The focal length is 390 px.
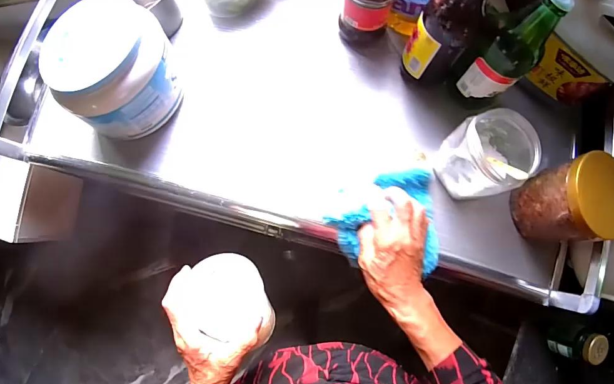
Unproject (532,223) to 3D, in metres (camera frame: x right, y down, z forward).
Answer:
(0.283, 0.027, 0.424)

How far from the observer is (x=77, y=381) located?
4.072 feet

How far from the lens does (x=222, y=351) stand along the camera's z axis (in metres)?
0.346

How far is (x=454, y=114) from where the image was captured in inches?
19.10

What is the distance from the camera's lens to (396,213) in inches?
16.59

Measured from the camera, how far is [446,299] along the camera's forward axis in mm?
1188

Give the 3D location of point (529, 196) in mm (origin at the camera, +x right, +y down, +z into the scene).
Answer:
(281, -6, 432)

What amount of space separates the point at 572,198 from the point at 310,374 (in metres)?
0.358

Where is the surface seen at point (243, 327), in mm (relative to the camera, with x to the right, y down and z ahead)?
(-62, 129, 351)

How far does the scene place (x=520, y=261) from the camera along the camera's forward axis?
0.464 m

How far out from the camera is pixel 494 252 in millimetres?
468

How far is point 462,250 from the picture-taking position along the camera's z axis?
1.544 ft

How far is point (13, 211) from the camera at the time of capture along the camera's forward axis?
534 millimetres

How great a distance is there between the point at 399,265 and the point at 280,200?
0.549ft

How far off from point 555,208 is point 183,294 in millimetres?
416
